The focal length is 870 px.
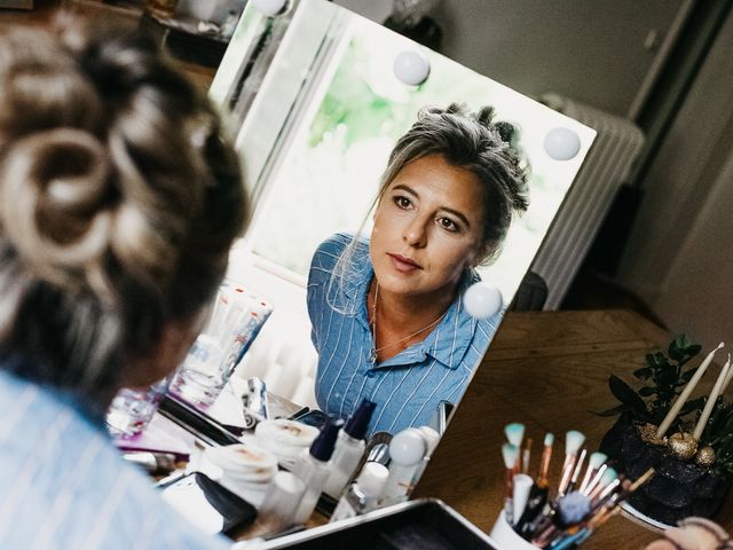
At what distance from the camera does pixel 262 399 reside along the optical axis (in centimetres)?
104

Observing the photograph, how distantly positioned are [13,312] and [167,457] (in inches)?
16.1

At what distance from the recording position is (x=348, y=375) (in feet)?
3.44

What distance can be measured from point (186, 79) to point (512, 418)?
94 cm

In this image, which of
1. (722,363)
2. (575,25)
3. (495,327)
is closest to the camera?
(495,327)

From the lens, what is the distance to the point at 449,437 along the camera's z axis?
1263mm

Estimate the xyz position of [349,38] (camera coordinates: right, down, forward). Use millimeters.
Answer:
(-20, -283, 1035)

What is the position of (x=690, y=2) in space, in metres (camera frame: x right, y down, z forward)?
(1.56, -1.31, 4.17)

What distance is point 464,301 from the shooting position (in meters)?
1.02

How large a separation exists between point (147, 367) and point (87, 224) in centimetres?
15

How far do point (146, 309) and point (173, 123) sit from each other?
13cm

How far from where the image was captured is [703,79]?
441 cm

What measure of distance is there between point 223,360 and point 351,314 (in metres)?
0.16

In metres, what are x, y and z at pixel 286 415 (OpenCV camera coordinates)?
(-0.10, 0.17, 1.03)

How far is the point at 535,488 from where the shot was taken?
0.88 metres

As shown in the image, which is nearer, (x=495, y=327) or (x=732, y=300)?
(x=495, y=327)

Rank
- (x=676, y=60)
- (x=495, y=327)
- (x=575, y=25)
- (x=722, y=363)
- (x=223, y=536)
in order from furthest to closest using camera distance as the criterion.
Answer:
(x=676, y=60) > (x=575, y=25) > (x=722, y=363) > (x=495, y=327) > (x=223, y=536)

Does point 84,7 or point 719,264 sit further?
point 719,264

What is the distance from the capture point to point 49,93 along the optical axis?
0.54 meters

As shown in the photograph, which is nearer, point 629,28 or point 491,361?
point 491,361

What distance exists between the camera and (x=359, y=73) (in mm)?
1030

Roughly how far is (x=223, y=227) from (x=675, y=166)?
4.23 meters

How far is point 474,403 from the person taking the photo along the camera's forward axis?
1.40 m
